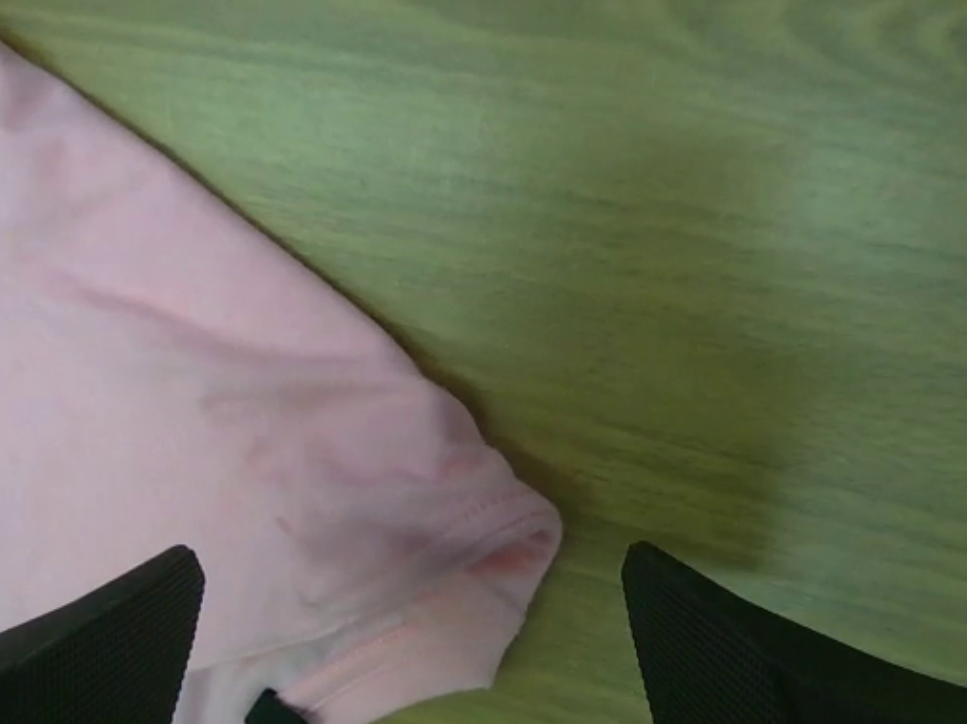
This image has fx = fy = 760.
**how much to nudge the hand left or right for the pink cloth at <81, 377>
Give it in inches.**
left: 3.7

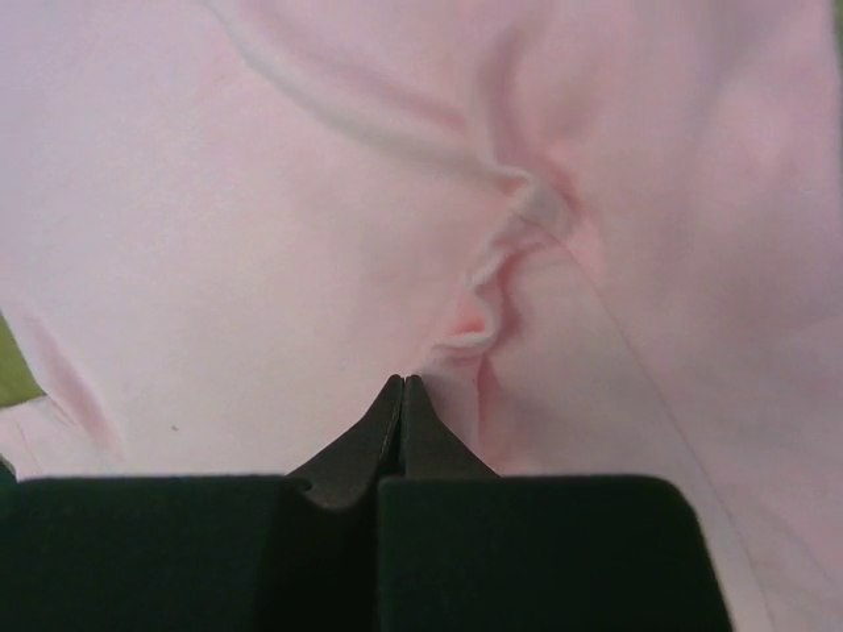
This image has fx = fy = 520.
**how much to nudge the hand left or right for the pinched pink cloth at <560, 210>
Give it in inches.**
right: 1.6

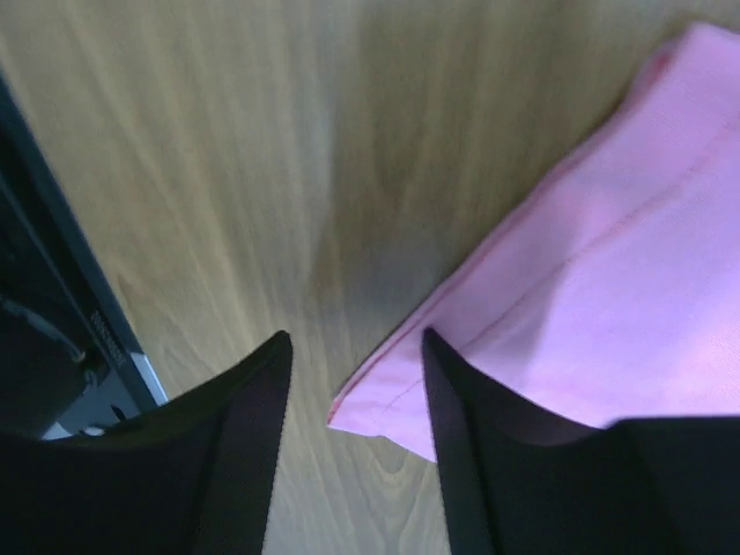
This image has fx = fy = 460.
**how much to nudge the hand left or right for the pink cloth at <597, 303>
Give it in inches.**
right: 2.6

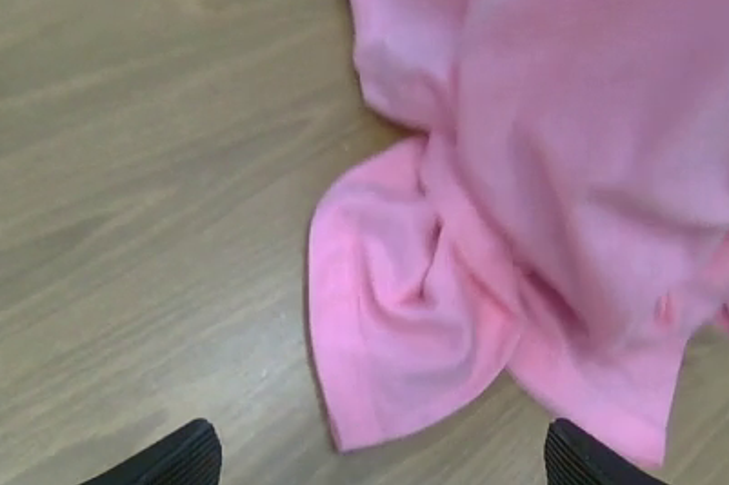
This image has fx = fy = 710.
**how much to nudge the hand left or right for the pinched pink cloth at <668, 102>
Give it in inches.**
right: 4.4

